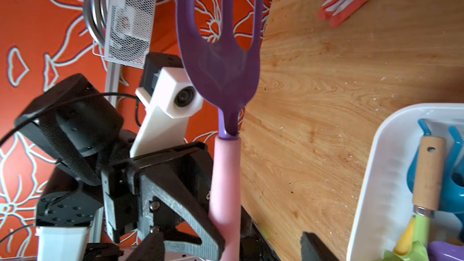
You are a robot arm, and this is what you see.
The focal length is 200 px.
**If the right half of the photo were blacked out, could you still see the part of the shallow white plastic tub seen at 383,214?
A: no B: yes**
A: no

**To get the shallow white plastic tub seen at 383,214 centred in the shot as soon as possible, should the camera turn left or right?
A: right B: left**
A: right

